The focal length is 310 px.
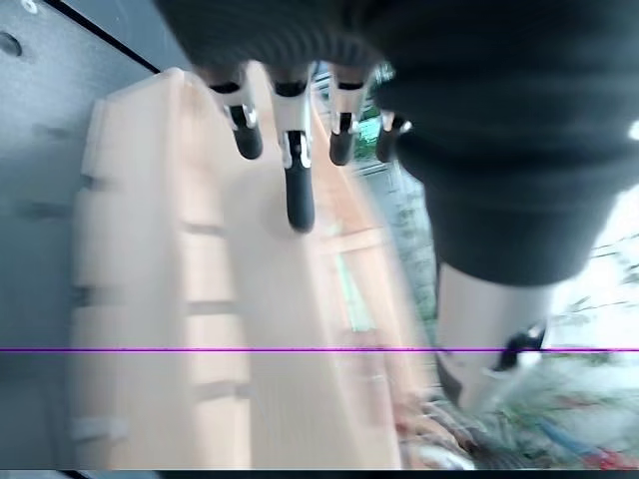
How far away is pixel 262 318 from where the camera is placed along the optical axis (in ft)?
0.511

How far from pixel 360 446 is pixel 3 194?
8.40 inches

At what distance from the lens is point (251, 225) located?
0.170m

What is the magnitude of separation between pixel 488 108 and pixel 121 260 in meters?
0.197

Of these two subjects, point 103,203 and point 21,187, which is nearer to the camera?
point 21,187

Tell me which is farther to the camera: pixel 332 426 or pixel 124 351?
pixel 124 351

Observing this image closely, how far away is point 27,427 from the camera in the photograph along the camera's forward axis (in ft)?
0.484

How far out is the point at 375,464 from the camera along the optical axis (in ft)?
0.519

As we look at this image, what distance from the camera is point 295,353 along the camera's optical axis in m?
0.149

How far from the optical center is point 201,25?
6.7cm

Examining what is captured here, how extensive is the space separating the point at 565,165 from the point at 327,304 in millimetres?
112

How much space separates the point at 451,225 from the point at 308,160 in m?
0.076

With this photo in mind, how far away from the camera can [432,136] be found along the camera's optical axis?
0.063 metres

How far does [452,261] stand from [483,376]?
0.046 meters

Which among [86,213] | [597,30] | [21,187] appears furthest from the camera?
[86,213]

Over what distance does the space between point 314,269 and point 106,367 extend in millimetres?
127

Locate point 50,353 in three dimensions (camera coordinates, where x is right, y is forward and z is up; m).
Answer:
(-0.144, 0.161, -0.050)

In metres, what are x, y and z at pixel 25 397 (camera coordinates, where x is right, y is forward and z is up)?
(-0.146, 0.149, -0.068)

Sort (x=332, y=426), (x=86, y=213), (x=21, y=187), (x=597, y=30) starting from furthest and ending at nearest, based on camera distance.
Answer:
(x=86, y=213) > (x=21, y=187) > (x=332, y=426) > (x=597, y=30)

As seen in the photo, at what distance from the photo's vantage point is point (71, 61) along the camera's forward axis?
0.202 metres

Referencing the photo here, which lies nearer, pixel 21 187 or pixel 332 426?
pixel 332 426

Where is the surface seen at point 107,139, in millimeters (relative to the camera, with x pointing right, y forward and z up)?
(-146, 208, 78)

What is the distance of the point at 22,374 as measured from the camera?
150 mm
